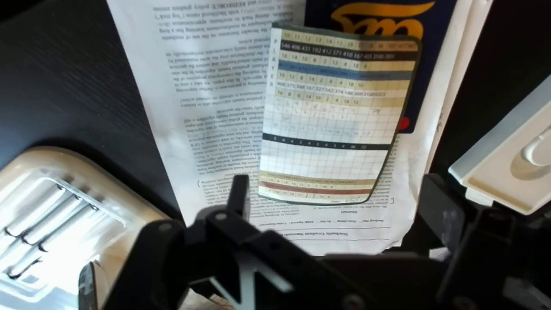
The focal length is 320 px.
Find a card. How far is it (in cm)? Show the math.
Pixel: (332, 124)
Endpoints: (264, 110), (398, 124)
Apparent span = √((398 − 264)² + (124 − 110)²) = 135 px
Actual span ≈ 9.8 cm
Distance from the camera = focal length × actual span ÷ apparent span = 320 × 9.8 ÷ 135 = 23.2 cm
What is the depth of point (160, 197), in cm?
28.4
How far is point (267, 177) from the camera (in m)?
0.267
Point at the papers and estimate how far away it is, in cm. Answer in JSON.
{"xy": [215, 129], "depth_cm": 24.1}
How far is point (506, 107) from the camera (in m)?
0.239
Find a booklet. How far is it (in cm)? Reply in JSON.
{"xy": [383, 17], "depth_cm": 19.3}
